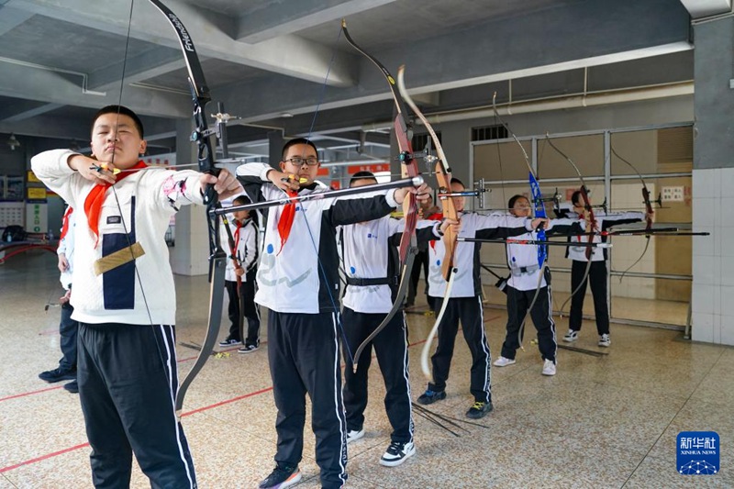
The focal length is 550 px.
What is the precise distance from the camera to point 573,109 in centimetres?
668

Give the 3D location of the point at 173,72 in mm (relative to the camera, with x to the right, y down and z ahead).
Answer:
(-2294, -2038, 6570)

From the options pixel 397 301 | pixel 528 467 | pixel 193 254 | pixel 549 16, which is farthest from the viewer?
pixel 193 254

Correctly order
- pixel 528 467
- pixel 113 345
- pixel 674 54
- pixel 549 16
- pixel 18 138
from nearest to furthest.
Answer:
pixel 113 345
pixel 528 467
pixel 549 16
pixel 674 54
pixel 18 138

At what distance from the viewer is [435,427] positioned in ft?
8.41

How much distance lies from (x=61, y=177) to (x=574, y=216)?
4.01 meters

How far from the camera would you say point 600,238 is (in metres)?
4.37

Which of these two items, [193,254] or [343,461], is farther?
[193,254]

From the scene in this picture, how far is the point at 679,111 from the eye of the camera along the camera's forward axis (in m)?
6.09

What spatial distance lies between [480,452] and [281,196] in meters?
1.31

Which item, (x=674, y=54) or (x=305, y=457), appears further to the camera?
(x=674, y=54)

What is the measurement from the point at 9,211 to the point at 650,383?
1442 centimetres

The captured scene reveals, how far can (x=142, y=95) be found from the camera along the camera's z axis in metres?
7.18

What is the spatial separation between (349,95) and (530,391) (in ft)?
12.9

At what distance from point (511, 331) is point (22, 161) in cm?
1371

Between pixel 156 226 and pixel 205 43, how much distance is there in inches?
137

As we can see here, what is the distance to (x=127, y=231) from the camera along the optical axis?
54.7 inches

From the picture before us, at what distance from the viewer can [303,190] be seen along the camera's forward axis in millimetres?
1969

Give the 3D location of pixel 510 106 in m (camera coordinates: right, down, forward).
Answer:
(1.67, -1.60, 6.41)

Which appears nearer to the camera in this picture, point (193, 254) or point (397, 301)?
point (397, 301)

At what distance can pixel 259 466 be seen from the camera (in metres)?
2.14

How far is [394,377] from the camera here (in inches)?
88.0

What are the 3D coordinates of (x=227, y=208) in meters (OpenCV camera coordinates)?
(-0.33, -0.08, 1.31)
